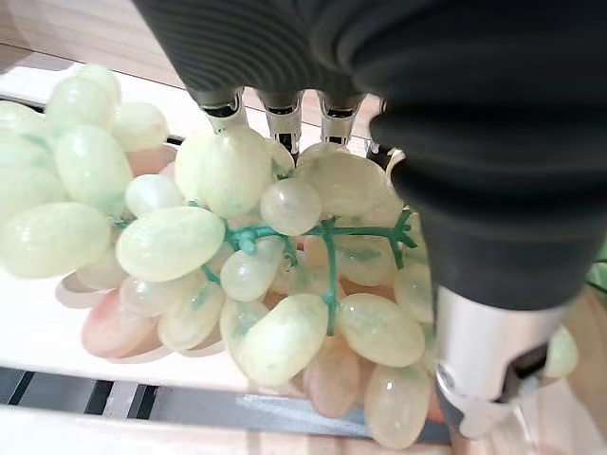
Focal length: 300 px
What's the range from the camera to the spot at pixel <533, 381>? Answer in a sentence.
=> The camera is 2.9 inches from the spot at pixel <533, 381>.
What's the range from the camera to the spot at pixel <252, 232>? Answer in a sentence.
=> I'd say 4.4 inches.
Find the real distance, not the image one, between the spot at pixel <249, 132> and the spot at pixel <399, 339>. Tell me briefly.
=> ~3.6 inches
